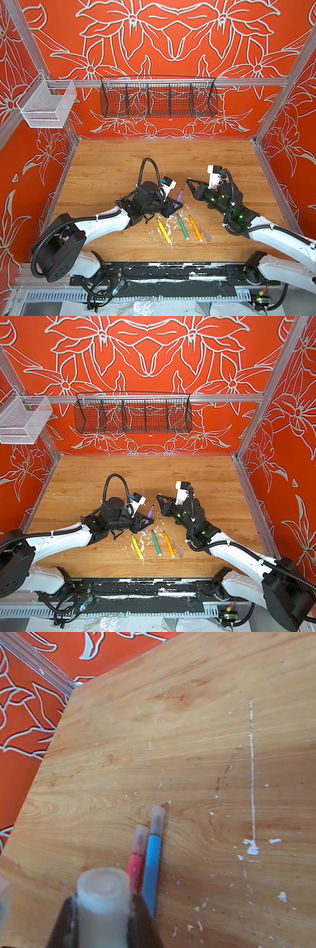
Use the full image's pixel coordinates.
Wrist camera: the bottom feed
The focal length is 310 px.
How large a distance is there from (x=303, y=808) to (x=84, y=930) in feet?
0.86

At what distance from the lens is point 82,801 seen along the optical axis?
54.5cm

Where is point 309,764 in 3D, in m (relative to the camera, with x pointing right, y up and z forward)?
(0.136, 0.025, 0.316)

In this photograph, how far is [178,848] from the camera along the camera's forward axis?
37.4 centimetres

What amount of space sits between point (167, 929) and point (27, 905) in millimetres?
293

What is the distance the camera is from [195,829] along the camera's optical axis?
368 mm

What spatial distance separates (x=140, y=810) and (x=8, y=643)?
595mm

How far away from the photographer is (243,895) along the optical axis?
0.31 metres

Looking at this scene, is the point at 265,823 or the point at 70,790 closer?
the point at 265,823

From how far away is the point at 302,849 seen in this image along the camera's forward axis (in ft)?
0.96

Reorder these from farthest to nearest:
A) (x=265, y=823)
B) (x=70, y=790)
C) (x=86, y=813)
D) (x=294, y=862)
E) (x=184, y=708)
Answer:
(x=70, y=790) > (x=86, y=813) > (x=184, y=708) > (x=265, y=823) > (x=294, y=862)

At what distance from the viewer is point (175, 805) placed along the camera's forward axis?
15.78 inches

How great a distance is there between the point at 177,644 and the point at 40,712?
0.43 m

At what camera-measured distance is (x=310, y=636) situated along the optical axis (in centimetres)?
37.3

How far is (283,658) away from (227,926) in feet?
0.94

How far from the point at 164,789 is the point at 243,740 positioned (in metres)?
0.12

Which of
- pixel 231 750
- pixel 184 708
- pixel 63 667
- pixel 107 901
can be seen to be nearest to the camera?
pixel 107 901

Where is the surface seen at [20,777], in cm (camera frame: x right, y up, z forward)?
(-35.4, 2.9, 75.1)

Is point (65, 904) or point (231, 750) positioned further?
point (231, 750)

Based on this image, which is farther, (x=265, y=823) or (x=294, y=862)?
(x=265, y=823)

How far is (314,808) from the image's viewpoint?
29.9 cm

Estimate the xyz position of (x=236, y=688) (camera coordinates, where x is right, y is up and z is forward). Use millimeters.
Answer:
(100, 127, 415)

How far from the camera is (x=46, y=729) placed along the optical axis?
0.81 meters
